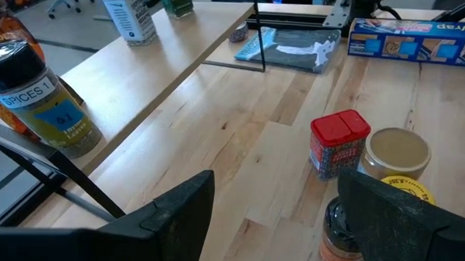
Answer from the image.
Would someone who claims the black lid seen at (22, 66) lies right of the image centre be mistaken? Yes
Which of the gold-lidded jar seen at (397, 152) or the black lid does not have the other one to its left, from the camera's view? The black lid
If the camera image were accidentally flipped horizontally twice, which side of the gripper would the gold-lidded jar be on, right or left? Right
